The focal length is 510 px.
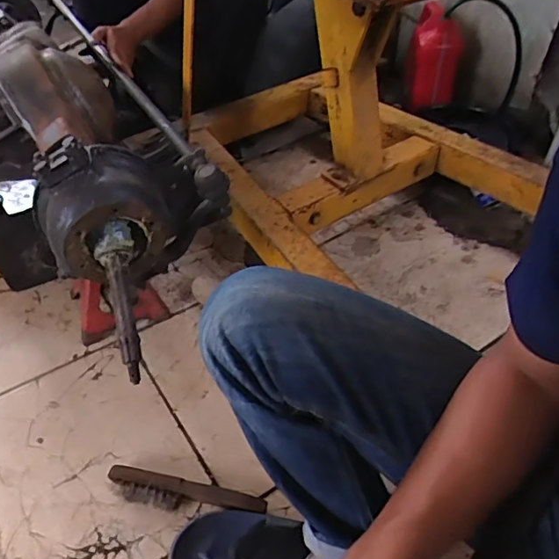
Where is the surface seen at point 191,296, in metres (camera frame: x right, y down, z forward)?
(-0.187, 0.036, 1.070)

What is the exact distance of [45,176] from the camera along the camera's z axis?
0.656 meters

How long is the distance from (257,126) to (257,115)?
0.033 metres

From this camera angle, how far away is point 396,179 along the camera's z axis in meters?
1.110

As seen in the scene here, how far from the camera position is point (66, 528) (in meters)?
0.723

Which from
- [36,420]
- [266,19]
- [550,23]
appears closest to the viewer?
[36,420]

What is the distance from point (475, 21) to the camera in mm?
1305

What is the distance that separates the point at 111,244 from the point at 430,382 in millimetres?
461

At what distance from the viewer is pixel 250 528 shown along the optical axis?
0.685 meters

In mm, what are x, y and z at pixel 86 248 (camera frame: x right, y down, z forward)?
(-274, -44, 710)

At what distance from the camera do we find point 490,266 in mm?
1078

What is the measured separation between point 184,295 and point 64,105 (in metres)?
0.432

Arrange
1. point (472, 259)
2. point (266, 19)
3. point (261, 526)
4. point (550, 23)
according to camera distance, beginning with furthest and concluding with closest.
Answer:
point (266, 19)
point (550, 23)
point (472, 259)
point (261, 526)

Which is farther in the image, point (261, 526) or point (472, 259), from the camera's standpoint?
point (472, 259)

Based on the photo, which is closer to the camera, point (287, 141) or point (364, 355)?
point (364, 355)

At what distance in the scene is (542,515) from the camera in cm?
43.4

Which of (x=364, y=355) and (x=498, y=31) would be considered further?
(x=498, y=31)

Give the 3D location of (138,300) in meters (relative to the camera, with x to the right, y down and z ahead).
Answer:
(-0.279, 0.041, 0.994)

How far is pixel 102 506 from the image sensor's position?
744mm

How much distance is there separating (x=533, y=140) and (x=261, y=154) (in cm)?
71.2

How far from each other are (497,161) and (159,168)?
0.699m

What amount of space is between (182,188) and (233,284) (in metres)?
0.730

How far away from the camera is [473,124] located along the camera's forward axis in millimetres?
1369
